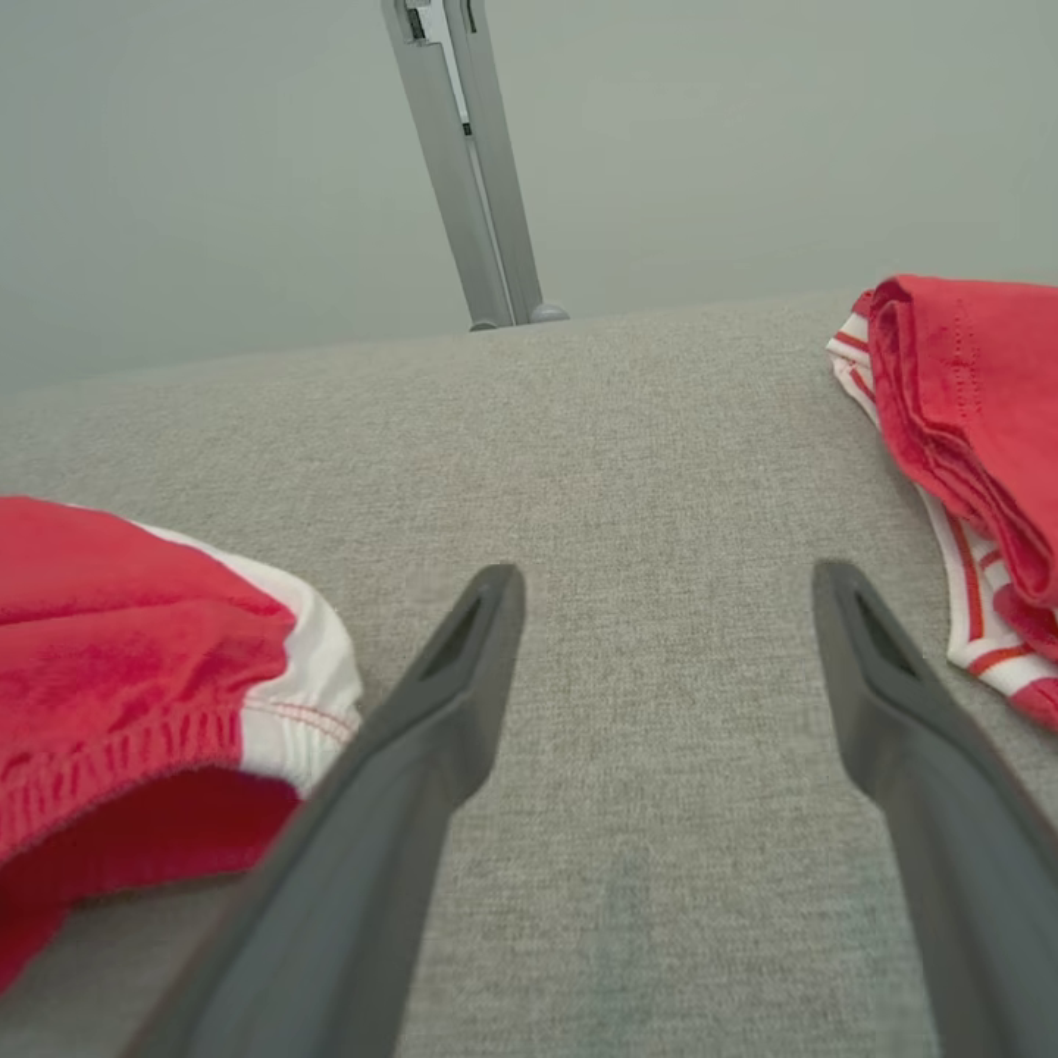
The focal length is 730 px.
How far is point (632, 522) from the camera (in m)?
0.228
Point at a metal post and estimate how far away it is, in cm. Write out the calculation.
Location: (466, 162)
Opposite edges: (428, 172), (512, 150)
Apparent size = sqrt((512 - 428)^2 + (172 - 150)^2) = 87 px
Physical size: about 7.5 cm
Depth = focal length * physical size / apparent size = 730 * 7.5 / 87 = 62.9 cm
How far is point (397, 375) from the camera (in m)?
0.338
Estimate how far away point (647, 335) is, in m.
0.348
